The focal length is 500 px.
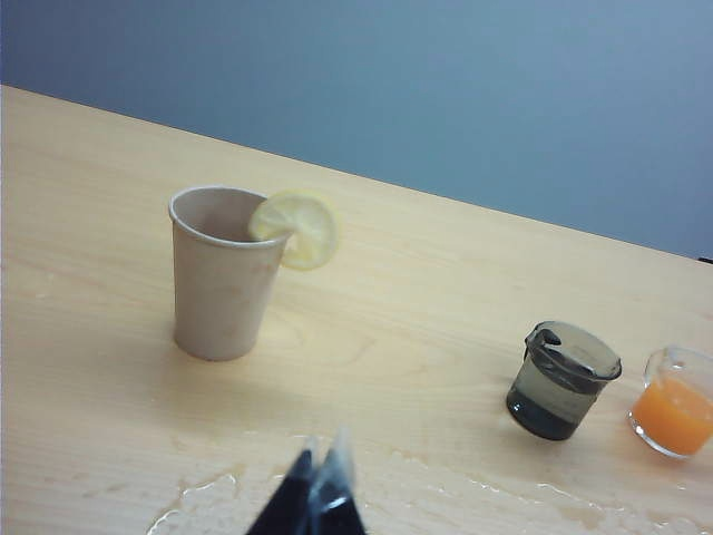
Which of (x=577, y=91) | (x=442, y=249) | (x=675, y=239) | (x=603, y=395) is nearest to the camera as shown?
(x=603, y=395)

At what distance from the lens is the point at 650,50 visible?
25.37 inches

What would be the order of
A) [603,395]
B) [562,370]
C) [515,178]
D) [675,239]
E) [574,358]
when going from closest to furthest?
[562,370]
[574,358]
[603,395]
[515,178]
[675,239]

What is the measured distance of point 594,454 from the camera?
345 millimetres

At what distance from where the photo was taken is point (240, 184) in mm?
576

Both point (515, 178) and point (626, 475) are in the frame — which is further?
point (515, 178)

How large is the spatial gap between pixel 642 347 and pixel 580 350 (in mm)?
182

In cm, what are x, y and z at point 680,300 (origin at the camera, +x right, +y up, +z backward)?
(38.8, -3.9, -62.8)

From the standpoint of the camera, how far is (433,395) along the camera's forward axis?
13.91 inches

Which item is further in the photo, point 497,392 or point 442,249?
point 442,249

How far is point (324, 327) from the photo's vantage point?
387 millimetres

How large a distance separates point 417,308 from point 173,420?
0.232 meters

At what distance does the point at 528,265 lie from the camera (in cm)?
59.5

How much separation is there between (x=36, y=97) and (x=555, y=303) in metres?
0.674

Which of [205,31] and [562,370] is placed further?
[205,31]

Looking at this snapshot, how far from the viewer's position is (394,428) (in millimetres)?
316

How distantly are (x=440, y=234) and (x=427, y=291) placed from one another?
14.7cm

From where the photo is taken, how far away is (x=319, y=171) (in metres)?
0.687

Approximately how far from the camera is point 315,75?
0.650 m

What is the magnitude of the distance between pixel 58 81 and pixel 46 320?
0.470 metres

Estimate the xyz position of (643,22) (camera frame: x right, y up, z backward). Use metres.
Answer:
(0.344, 0.305, -0.629)

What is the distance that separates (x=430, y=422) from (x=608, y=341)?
0.821 ft

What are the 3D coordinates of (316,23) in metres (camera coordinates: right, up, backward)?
(-0.060, 0.299, -0.620)
